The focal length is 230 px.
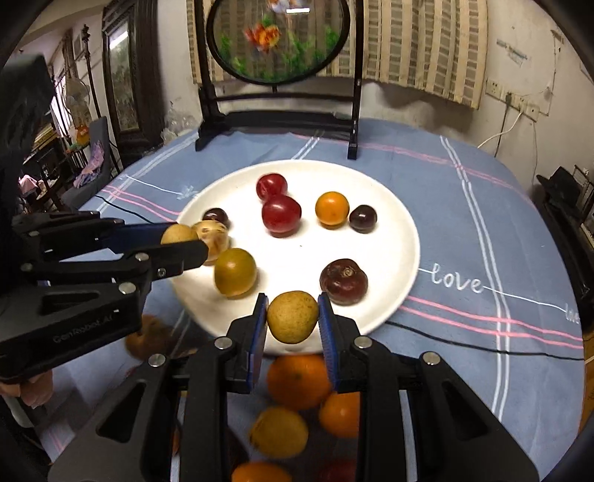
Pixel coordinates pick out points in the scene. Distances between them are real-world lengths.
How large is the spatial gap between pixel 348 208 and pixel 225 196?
15.5cm

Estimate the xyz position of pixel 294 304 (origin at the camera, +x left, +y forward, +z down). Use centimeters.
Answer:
(0.0, 10.6, 3.0)

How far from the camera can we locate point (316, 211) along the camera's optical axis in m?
0.244

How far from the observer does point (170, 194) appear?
327 mm

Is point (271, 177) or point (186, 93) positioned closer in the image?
point (271, 177)

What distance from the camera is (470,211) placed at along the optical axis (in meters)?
0.262

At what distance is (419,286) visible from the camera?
0.644ft

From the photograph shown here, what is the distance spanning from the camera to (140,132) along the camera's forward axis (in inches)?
46.01

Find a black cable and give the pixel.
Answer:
[482, 348]

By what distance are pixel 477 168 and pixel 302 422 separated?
521 millimetres

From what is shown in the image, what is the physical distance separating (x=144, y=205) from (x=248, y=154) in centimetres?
20.5

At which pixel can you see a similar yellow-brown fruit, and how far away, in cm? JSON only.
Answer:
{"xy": [293, 319], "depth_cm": 10.2}

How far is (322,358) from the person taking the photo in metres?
0.139

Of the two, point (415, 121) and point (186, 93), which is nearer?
point (415, 121)

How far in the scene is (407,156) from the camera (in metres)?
0.375

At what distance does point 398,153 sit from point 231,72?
384mm

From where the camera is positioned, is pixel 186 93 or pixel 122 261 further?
pixel 186 93

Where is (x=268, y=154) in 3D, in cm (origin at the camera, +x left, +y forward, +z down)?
(4.7, 39.6, -16.0)

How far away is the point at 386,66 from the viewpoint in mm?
653
